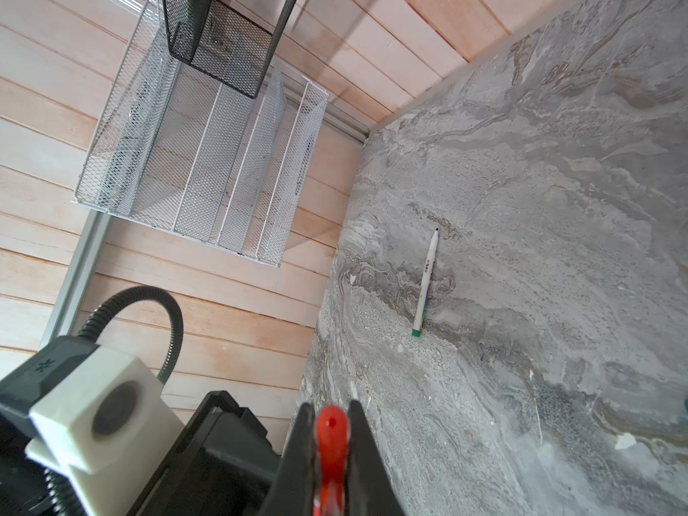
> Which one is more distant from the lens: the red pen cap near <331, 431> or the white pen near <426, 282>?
The white pen.
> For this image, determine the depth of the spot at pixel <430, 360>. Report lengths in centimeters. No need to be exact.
34 cm.
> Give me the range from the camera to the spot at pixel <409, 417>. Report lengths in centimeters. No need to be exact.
34 cm.
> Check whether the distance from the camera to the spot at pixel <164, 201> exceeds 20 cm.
Yes.
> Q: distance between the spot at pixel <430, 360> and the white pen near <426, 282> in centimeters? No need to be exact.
9 cm.
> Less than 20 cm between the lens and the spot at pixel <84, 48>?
No.
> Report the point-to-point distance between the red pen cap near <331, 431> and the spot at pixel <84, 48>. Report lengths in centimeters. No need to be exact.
70 cm.
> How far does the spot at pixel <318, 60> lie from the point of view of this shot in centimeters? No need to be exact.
55 cm.
